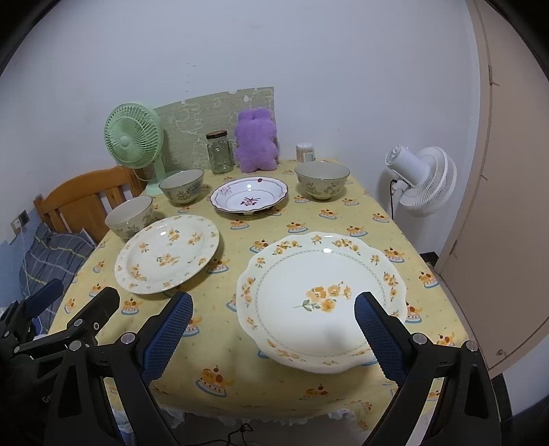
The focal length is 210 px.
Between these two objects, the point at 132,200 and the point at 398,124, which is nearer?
the point at 132,200

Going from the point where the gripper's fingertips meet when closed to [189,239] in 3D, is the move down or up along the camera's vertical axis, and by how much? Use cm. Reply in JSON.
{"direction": "up", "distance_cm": 2.8}

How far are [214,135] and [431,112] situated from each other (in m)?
0.906

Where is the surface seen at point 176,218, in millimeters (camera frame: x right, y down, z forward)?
(-199, -36, 407)

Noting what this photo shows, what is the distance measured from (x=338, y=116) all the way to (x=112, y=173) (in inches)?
36.64

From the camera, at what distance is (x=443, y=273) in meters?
1.028

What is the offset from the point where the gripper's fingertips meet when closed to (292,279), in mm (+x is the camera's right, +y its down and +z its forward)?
(27, 26, 161)

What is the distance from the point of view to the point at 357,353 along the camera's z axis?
181 mm

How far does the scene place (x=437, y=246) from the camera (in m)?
1.098

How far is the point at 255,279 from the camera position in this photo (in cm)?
27.7

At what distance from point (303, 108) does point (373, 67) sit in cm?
33.9

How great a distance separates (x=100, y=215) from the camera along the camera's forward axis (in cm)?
79.7

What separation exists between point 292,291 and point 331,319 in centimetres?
6.6

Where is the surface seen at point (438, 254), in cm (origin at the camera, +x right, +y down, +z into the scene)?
(114.3, 13.0, 112.6)

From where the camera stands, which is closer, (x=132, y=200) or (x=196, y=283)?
(x=196, y=283)

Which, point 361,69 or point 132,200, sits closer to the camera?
point 132,200

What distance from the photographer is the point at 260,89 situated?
0.594 m

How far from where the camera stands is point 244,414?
0.513ft

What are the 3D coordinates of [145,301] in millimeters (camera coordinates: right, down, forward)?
(-200, 104, 280)

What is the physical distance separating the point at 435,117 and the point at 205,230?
3.373ft

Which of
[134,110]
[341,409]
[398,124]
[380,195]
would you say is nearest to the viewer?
[341,409]

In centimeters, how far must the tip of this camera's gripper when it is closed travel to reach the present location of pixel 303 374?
13.3

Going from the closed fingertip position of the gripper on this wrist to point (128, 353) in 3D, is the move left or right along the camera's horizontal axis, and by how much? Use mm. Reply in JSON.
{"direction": "left", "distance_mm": 56}

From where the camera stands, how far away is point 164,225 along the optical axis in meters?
0.397

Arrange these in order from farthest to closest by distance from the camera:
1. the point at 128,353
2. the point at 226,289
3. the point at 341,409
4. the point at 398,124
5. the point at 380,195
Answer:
the point at 380,195 → the point at 398,124 → the point at 226,289 → the point at 341,409 → the point at 128,353

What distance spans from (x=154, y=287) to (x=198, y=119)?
62.3cm

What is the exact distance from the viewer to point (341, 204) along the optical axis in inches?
18.16
